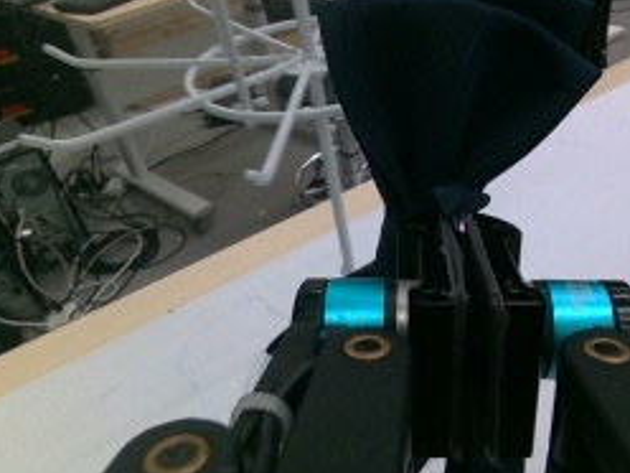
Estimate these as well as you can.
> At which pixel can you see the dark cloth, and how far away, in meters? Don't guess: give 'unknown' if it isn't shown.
(448, 95), 0.10 m
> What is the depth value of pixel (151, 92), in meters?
1.83 m
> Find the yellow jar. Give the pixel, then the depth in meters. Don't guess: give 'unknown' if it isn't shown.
unknown
